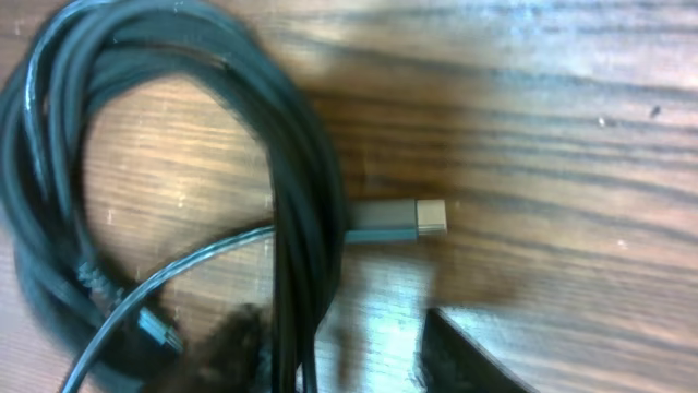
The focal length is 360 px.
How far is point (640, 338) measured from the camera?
0.094 m

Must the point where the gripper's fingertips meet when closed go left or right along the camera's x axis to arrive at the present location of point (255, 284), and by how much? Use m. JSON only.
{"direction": "left", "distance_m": 0.030}

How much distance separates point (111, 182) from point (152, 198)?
0.053ft

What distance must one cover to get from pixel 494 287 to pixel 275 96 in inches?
3.16

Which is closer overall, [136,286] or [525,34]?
[525,34]

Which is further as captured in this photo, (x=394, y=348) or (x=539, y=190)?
(x=394, y=348)

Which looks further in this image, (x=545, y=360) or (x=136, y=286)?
(x=136, y=286)

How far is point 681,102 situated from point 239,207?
116 millimetres

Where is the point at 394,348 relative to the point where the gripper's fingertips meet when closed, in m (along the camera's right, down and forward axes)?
(0.015, 0.014, 0.017)

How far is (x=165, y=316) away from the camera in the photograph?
0.422 ft

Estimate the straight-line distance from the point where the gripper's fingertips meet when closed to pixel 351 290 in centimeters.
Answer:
1.6

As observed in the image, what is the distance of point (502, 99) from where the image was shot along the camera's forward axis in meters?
0.087

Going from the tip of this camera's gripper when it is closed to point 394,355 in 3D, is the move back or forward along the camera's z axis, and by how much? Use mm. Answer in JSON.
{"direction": "forward", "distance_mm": 17}

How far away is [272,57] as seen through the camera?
0.096 m

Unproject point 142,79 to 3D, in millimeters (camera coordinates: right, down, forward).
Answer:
(-61, -35, 106)

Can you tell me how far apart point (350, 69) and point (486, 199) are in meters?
0.050

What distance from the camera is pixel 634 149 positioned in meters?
0.083

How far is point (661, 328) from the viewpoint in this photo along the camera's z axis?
9.2 cm

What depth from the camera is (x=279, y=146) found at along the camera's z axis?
92mm

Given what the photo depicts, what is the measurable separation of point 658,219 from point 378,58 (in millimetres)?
80

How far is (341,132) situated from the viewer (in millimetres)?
97

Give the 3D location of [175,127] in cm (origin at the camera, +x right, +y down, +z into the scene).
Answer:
(-5.2, -2.1, 10.8)

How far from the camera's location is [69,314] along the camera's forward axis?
0.129 metres

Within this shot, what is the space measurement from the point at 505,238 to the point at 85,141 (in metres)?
0.135

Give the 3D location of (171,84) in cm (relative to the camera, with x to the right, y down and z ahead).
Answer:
(-5.2, -3.3, 10.5)
